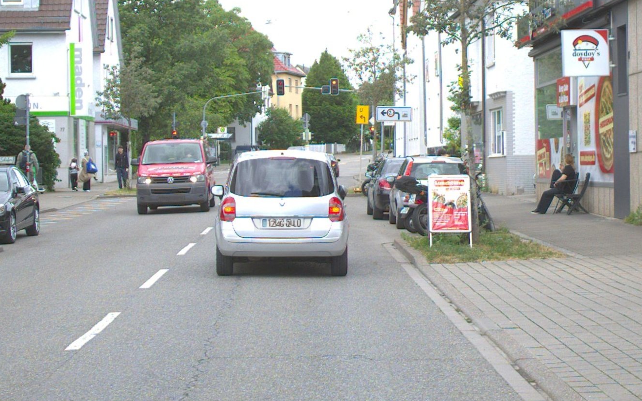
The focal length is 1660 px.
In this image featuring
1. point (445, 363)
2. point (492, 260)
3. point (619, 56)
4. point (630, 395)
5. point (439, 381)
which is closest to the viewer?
point (630, 395)

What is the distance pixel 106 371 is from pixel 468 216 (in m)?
13.8

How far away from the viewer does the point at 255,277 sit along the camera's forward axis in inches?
826

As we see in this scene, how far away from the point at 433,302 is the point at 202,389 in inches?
276

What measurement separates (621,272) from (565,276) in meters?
0.74

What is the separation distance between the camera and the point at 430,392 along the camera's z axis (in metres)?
10.9

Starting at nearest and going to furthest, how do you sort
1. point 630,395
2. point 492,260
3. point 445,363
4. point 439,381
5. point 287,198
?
point 630,395 < point 439,381 < point 445,363 < point 287,198 < point 492,260

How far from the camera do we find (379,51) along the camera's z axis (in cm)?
5844

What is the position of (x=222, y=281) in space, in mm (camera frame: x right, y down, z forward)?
(-1211, 988, 20361)

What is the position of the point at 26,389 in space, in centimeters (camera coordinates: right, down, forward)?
(-194, 124, 1100)

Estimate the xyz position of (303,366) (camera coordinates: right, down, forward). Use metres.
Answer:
(-0.13, 1.22, 12.33)

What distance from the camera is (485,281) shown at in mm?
20034

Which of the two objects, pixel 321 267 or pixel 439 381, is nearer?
pixel 439 381

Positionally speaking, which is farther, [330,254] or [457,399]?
[330,254]

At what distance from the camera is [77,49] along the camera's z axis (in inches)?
2771

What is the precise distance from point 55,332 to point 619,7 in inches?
794

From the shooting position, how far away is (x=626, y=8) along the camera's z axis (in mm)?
32465

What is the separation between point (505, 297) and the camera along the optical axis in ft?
59.0

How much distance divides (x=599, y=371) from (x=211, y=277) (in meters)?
9.81

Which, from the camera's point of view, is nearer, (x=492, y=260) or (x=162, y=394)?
(x=162, y=394)

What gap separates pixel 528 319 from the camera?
1549 cm

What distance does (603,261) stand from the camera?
22524 millimetres

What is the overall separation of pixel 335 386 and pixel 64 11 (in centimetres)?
6108
